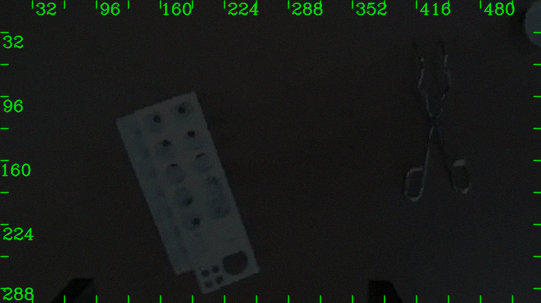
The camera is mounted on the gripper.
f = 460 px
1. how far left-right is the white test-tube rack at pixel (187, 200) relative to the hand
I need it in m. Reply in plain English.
The arm's lateral step to align the jaws with the white test-tube rack at pixel (187, 200) is 0.079 meters left.
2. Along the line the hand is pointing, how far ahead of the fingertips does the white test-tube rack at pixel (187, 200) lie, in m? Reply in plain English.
The gripper's remaining advance to be level with the white test-tube rack at pixel (187, 200) is 0.354 meters.
